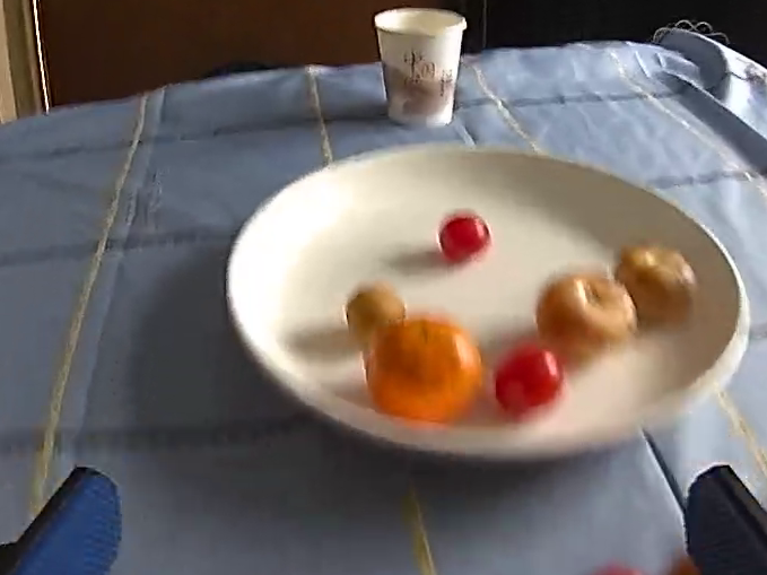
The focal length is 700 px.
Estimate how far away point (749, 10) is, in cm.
136.4
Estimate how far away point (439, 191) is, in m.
0.438
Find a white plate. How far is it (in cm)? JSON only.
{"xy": [345, 240], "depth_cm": 39.8}
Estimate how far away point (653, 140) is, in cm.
54.5
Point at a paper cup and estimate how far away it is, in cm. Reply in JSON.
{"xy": [420, 64], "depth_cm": 52.4}
